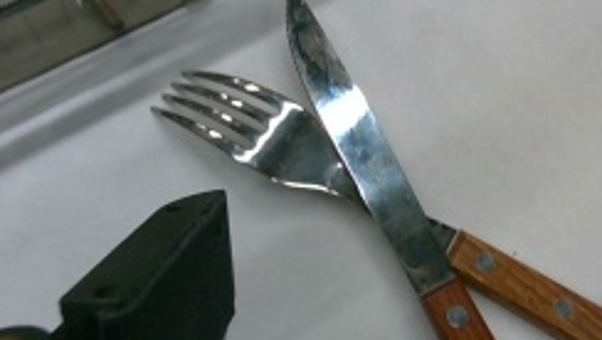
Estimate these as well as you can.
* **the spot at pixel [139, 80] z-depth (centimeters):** 18.6
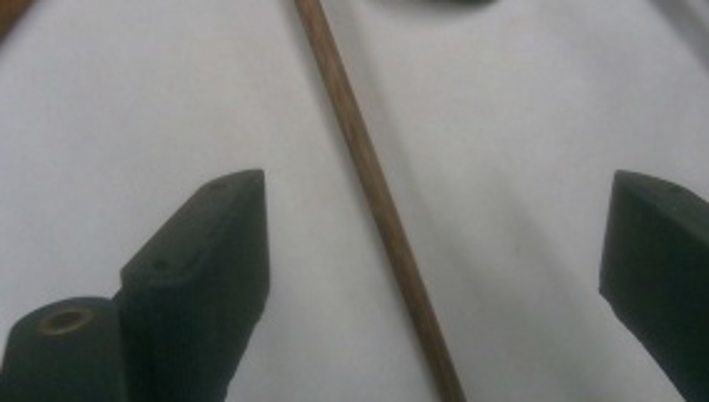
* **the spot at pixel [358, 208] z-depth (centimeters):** 13.9
